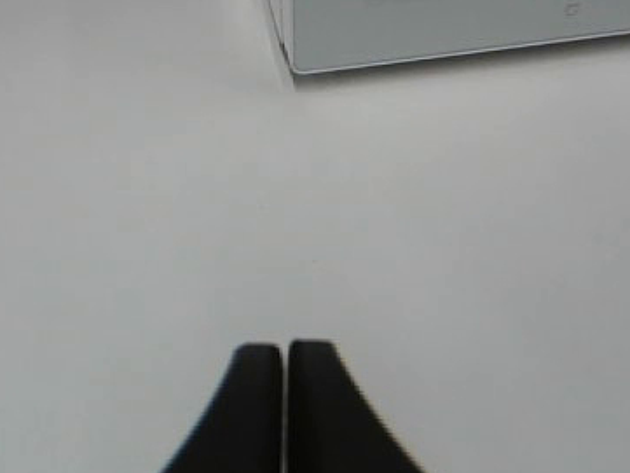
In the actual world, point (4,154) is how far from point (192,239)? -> 136 millimetres
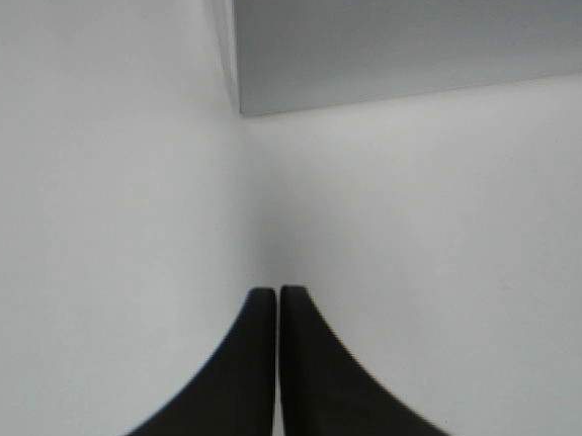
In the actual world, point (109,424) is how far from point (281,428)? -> 340 millimetres
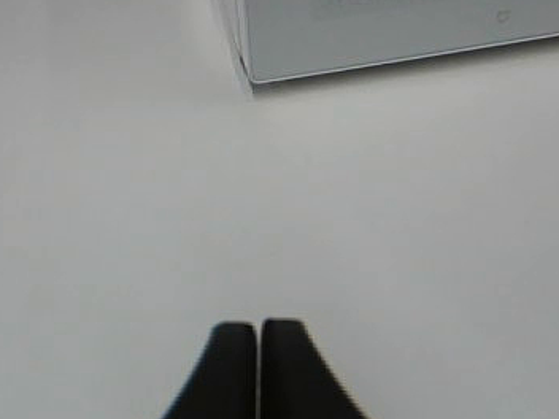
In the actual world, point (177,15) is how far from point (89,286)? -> 259 millimetres
